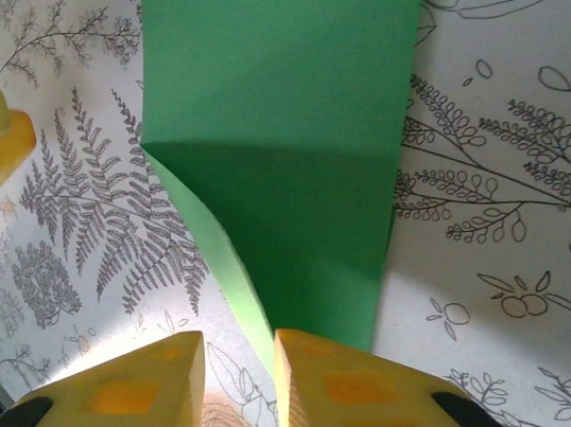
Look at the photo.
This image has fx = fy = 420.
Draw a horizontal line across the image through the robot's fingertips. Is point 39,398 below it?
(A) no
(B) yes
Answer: B
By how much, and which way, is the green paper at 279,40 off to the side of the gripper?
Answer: 1.2 cm right
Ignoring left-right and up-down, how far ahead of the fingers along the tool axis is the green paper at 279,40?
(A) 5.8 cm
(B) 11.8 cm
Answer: A
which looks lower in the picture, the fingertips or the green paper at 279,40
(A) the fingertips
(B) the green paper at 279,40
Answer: A
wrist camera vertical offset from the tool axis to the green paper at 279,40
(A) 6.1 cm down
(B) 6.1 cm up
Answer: B
